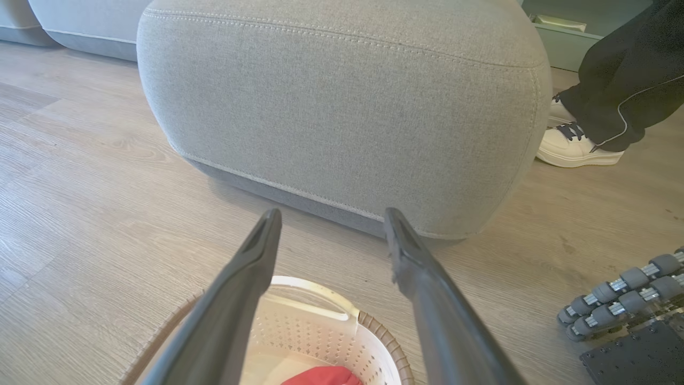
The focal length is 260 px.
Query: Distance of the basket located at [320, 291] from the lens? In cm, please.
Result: The depth is 23.9 cm.
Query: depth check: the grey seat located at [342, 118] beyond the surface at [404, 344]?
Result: no
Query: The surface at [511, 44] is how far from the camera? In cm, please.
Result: It's roughly 25.0 cm from the lens.
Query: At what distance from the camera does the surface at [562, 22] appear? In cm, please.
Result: Approximately 123.3 cm.
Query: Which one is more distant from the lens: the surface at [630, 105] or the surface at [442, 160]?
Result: Looks like the surface at [630, 105].
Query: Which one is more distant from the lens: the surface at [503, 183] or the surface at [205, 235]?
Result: The surface at [205, 235], it's more distant.
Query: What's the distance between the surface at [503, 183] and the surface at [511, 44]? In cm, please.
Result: Best guess: 14.5 cm.
